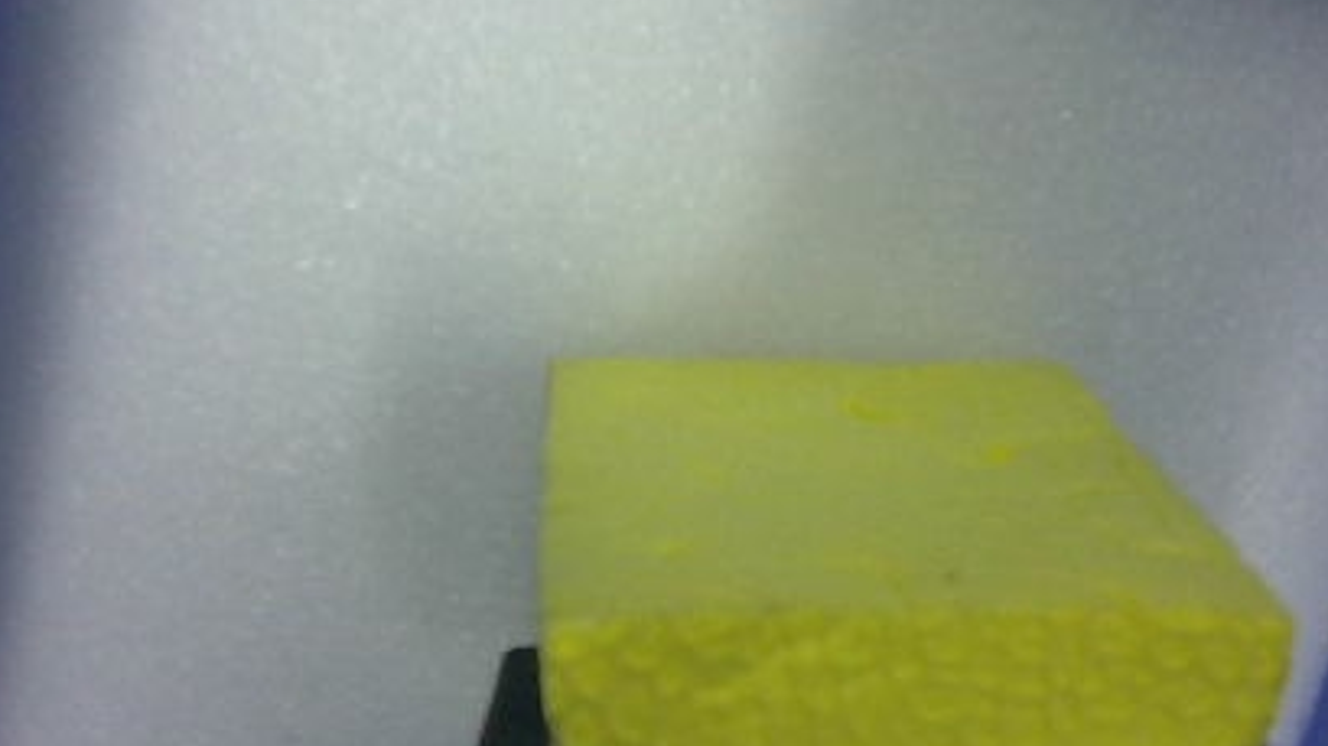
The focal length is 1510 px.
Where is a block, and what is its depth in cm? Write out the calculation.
Pixel: (909, 672)
Edge pixels: (545, 662), (1287, 662)
Size in the image = 1287 − 545 = 742 px
True size ≈ 5.7 cm
Distance from the camera = focal length × true size / size in the image = 1510 × 5.7 / 742 = 11.6 cm
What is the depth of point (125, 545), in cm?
17.5
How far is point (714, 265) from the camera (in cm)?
17.6
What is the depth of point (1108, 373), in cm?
18.4
